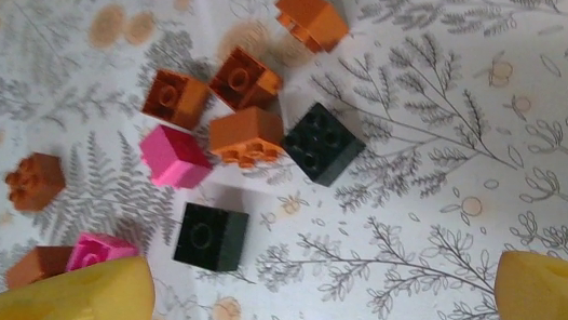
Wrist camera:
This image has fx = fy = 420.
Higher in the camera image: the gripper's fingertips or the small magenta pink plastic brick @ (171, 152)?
the small magenta pink plastic brick @ (171, 152)
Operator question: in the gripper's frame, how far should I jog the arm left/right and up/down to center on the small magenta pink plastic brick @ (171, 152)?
left: 0.085 meters; down: 0.050 meters
